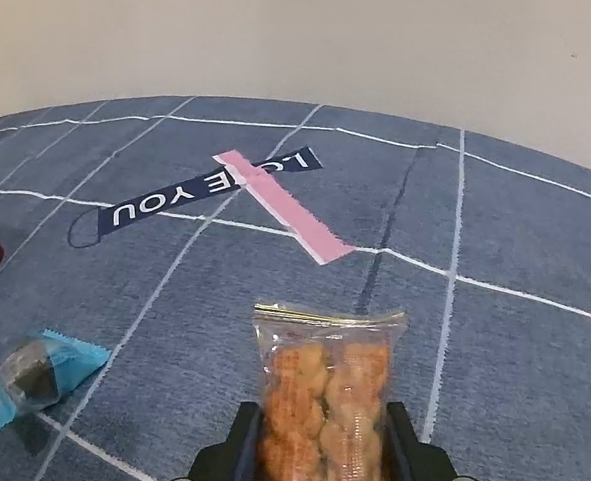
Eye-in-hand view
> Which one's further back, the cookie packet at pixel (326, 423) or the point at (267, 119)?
the point at (267, 119)
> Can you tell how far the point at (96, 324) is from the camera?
156 mm
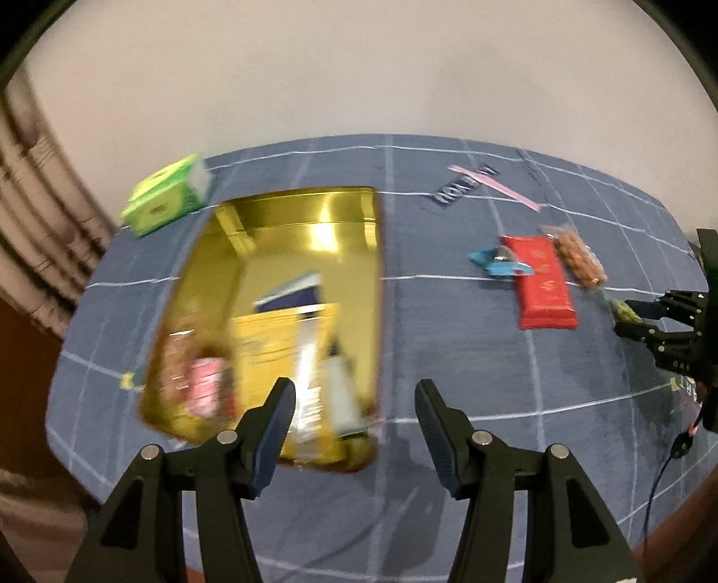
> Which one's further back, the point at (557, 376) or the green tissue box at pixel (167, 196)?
the green tissue box at pixel (167, 196)
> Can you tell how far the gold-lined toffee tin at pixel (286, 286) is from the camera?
207 mm
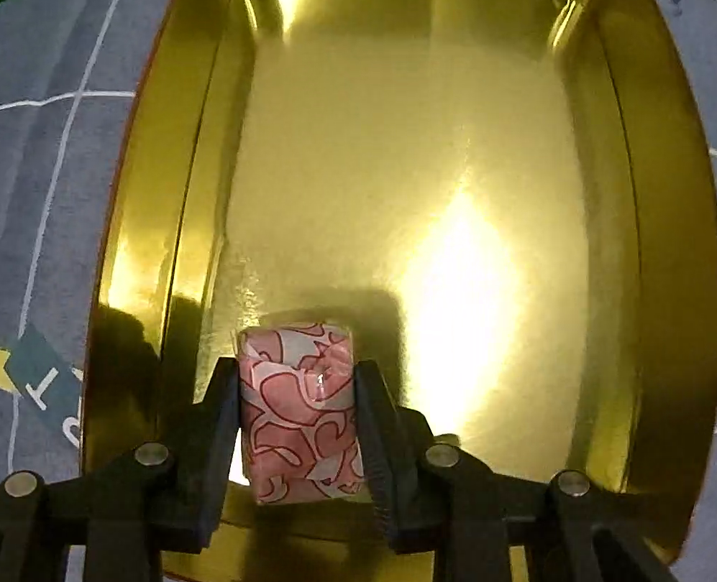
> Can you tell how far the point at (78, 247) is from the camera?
148 mm
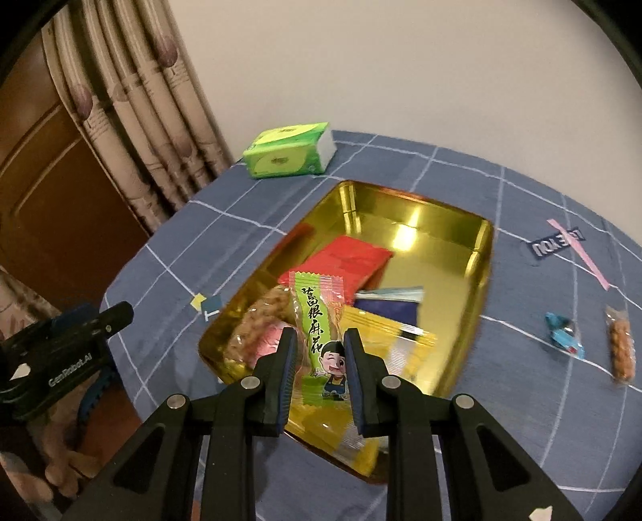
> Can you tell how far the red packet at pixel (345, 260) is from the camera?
215 mm
